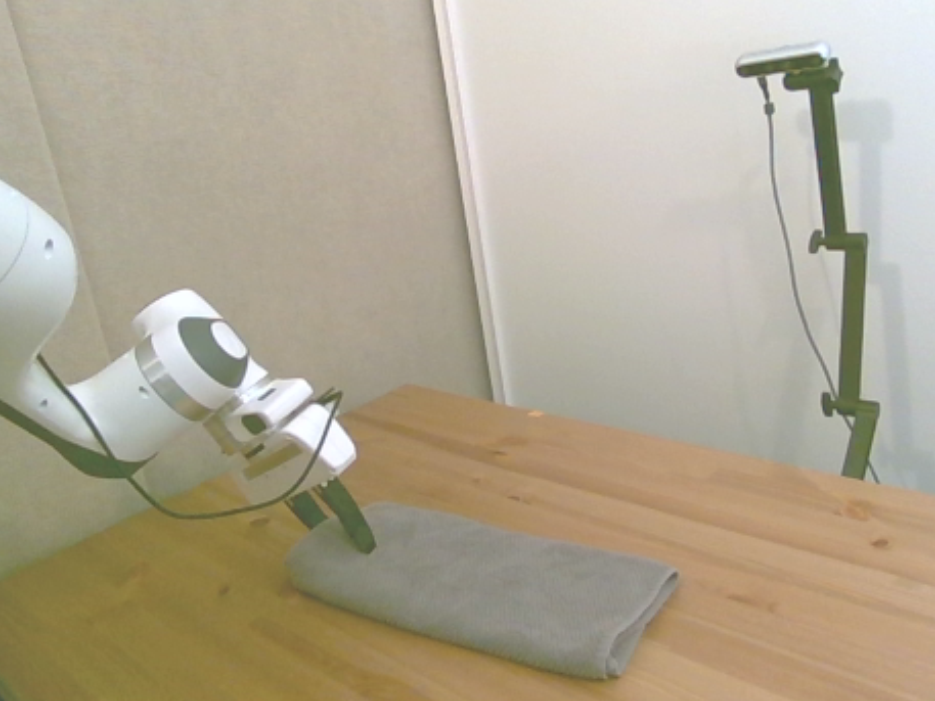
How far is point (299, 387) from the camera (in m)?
0.850
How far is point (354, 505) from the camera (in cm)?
88.9
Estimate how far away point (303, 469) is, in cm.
85.6
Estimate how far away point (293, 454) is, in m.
0.853
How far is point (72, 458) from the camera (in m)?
0.736
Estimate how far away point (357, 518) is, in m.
0.888
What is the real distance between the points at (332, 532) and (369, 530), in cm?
6.3
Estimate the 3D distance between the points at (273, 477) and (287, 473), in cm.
3.1
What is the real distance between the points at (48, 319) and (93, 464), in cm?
21.1
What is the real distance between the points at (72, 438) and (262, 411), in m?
0.169
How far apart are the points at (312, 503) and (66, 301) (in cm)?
41.3
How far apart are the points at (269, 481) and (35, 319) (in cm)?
37.8
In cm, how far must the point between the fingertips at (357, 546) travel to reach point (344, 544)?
2.7
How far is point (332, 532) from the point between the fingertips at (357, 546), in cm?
3.7
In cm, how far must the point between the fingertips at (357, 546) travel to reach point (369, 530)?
3.7
